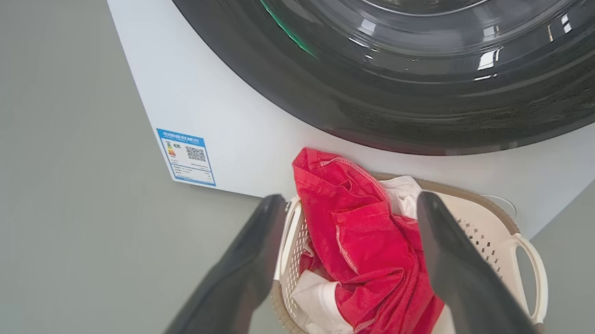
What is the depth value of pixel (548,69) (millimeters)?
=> roughly 267 millimeters
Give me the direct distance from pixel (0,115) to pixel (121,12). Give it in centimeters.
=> roughly 55.2 centimeters
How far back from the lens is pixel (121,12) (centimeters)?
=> roughly 40.7 centimeters
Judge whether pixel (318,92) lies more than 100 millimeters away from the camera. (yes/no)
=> yes
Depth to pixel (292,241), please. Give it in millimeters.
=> roughly 405 millimeters
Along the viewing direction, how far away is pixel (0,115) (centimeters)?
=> roughly 76.6 centimeters
